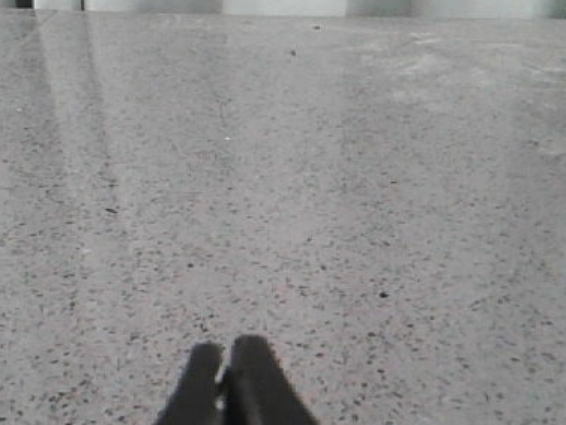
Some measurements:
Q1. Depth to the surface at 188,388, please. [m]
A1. Depth: 0.096 metres.

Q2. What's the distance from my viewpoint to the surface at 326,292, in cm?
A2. Around 27.9 centimetres.

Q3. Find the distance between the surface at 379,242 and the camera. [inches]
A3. It's roughly 12.3 inches from the lens.

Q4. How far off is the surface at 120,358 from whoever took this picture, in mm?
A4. 239 millimetres, roughly.

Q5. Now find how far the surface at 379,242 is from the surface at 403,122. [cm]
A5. Somewhere around 14.0 centimetres.

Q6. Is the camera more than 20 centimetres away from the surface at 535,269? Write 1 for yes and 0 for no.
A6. 1

